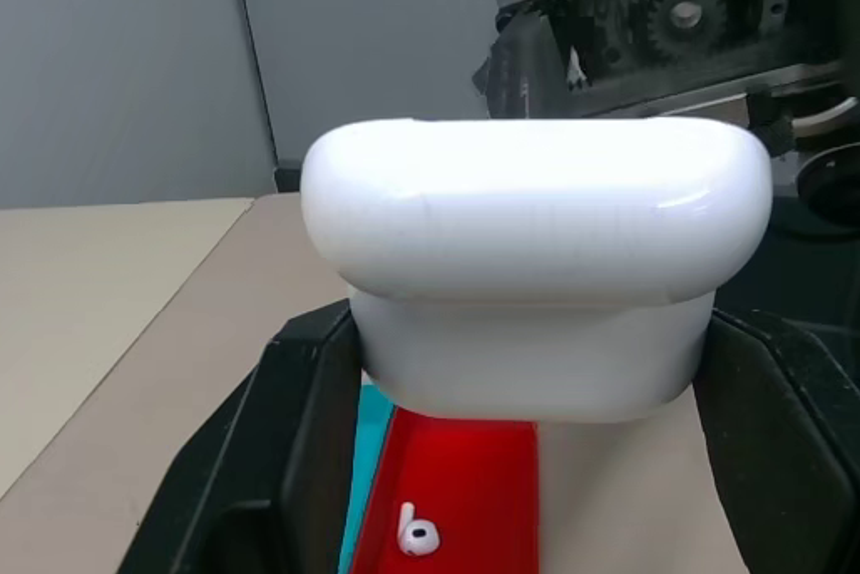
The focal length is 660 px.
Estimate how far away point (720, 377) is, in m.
0.086
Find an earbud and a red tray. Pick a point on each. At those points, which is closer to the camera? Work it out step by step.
Earbud: at (417, 534), depth ≈ 29.2 cm
Red tray: at (432, 469), depth ≈ 33.6 cm
Compare the depths: 29.2 < 33.6
Closer: earbud
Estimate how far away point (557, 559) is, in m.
0.287
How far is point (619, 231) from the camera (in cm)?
7.0
